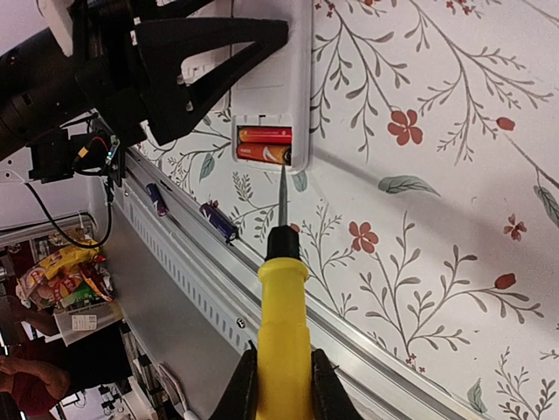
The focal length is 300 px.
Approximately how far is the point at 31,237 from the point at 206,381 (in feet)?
1.90

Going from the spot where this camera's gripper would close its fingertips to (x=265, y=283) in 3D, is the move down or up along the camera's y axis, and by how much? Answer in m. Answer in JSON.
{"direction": "up", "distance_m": 0.026}

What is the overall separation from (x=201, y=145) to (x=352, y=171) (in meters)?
0.15

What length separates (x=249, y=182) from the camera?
215mm

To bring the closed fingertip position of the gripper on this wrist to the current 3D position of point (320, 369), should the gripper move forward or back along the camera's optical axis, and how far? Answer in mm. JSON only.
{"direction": "back", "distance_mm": 18}

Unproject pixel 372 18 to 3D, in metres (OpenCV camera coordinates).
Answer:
(0.046, -0.096, 0.125)

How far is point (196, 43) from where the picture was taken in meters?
0.11

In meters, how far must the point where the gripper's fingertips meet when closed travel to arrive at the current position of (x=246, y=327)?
0.17

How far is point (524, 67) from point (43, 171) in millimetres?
523

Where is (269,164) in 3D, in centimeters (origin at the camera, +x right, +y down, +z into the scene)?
(-0.7, -2.7, 18.3)

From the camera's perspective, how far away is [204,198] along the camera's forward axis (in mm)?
260

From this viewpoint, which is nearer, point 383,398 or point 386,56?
point 386,56

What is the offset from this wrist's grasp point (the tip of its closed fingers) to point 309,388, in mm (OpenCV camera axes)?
(6, -4, -24)

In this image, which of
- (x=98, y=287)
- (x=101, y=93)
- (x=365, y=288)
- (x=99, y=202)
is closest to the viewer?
(x=101, y=93)

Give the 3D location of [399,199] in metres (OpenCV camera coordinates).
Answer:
(0.059, -0.005, 0.140)

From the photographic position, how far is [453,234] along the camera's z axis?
0.405 ft

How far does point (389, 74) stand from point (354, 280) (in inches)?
4.51

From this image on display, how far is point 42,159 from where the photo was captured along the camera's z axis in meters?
0.34

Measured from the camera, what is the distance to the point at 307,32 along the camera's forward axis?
0.483 ft

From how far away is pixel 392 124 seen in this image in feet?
0.44

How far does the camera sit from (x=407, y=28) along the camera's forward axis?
115 mm

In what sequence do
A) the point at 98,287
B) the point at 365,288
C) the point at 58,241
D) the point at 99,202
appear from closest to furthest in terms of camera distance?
the point at 365,288
the point at 99,202
the point at 98,287
the point at 58,241

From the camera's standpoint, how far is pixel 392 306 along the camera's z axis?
15.3 centimetres

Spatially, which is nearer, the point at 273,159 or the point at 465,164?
the point at 465,164

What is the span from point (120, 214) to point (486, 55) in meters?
0.52

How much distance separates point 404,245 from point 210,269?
191 mm

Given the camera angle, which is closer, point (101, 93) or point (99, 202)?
point (101, 93)
